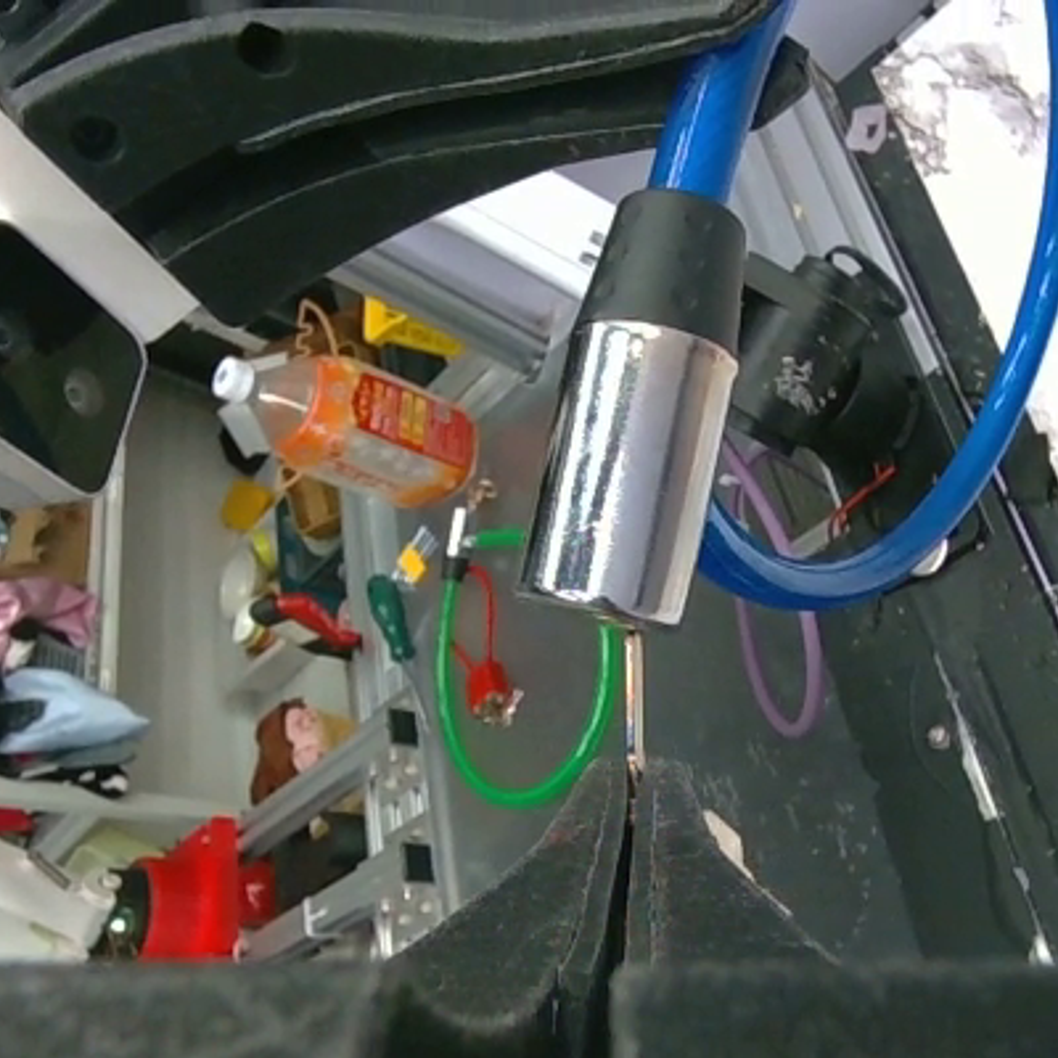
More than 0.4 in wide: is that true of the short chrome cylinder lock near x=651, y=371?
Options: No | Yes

Yes

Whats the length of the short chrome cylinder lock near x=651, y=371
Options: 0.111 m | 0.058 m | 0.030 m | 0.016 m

0.058 m

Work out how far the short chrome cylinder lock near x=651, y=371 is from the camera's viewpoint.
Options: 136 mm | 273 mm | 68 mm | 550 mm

136 mm

